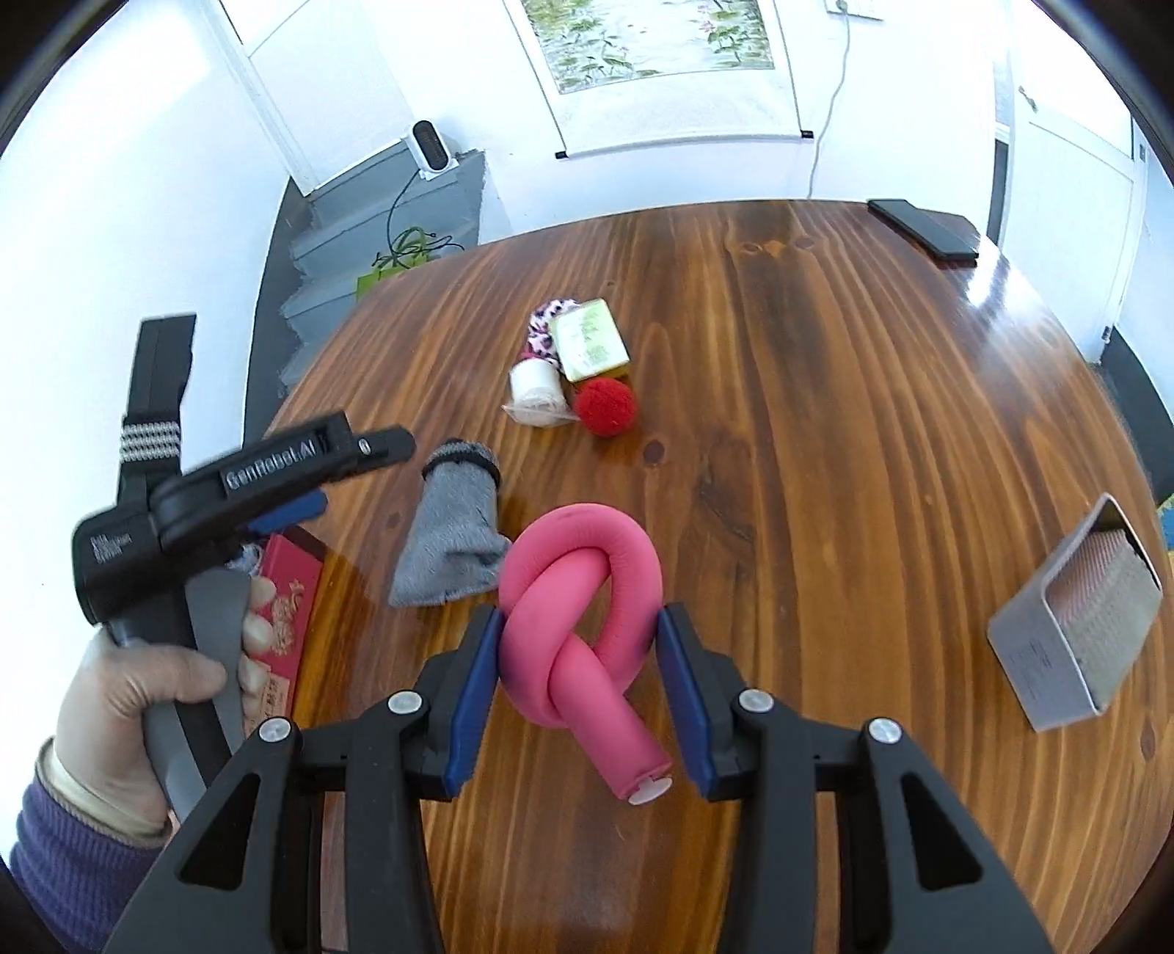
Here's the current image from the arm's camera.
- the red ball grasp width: 4 centimeters
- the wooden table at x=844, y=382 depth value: 28 centimeters
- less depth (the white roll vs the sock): the sock
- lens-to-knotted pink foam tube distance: 12 centimeters
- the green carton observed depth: 31 centimeters
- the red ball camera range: 30 centimeters
